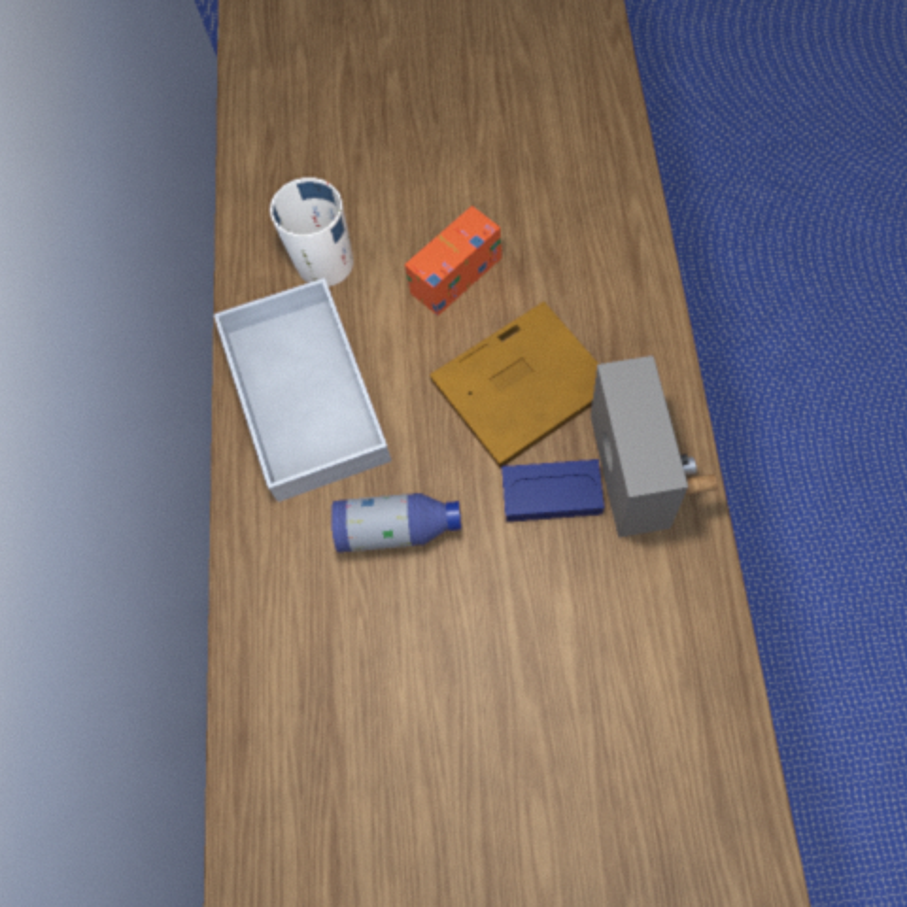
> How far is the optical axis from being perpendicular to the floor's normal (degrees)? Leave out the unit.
67
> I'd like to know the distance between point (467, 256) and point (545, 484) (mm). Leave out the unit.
273
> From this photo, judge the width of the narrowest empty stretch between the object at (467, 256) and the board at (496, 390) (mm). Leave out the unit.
64
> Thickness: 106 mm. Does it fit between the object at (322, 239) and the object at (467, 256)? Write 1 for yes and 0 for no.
0
